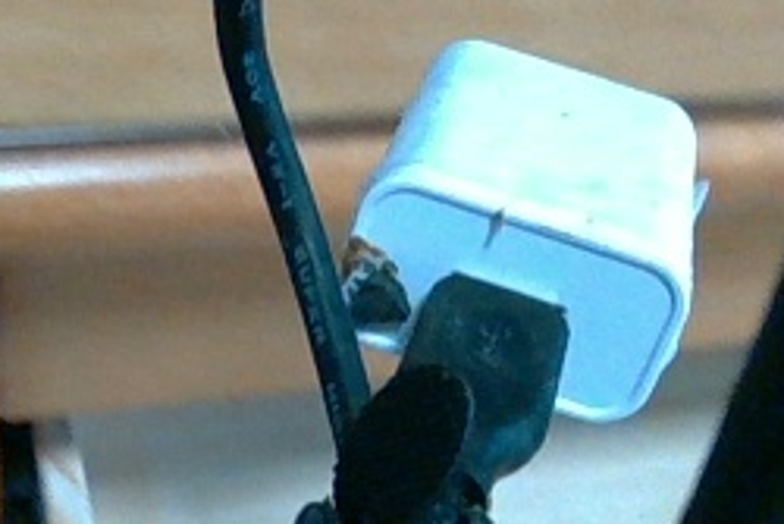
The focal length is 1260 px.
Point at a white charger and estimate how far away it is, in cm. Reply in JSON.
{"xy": [540, 177], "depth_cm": 12.5}
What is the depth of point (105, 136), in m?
0.23
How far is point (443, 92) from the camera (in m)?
0.14
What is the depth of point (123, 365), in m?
0.28
